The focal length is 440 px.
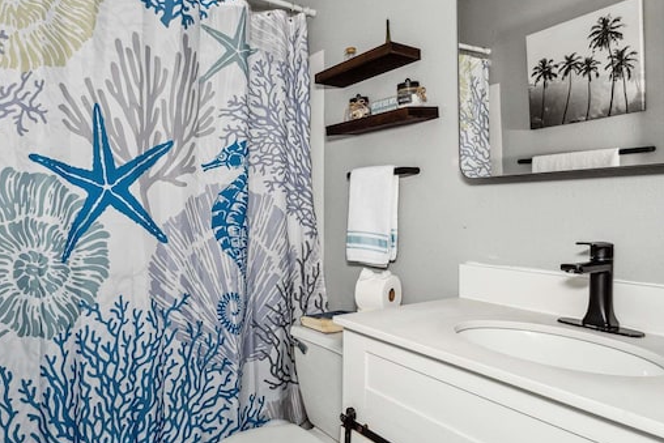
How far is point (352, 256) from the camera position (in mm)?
1793

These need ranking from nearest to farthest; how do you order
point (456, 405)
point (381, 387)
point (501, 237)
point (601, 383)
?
point (601, 383) → point (456, 405) → point (381, 387) → point (501, 237)

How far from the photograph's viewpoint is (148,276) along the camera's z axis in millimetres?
1626

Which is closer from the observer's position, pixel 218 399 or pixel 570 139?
pixel 570 139

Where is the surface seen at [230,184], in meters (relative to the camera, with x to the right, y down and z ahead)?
(-0.42, -0.15, 1.79)

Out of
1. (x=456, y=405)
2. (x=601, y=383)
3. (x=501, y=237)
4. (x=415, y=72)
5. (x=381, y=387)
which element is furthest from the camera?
(x=415, y=72)

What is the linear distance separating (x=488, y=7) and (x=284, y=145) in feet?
3.17

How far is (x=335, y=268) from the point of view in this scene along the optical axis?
2.04 m

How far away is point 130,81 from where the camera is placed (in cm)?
158

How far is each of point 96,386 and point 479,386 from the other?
52.3 inches

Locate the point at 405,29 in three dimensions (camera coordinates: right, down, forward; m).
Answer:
(0.27, -0.72, 1.66)

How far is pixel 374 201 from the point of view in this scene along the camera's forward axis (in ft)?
5.58

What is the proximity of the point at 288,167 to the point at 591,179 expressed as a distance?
120 centimetres

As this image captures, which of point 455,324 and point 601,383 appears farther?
point 455,324

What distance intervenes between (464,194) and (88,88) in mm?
1364

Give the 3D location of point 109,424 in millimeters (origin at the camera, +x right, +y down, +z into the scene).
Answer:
(-801, 727, 1528)

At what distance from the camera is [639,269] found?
42.8 inches

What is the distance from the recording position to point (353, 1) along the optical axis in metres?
1.89

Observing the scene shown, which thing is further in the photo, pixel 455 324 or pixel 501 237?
pixel 501 237

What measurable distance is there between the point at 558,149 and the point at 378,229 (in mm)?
671

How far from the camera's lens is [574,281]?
1.17m

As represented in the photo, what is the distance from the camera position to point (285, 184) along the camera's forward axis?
196cm

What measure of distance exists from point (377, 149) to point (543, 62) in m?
0.70
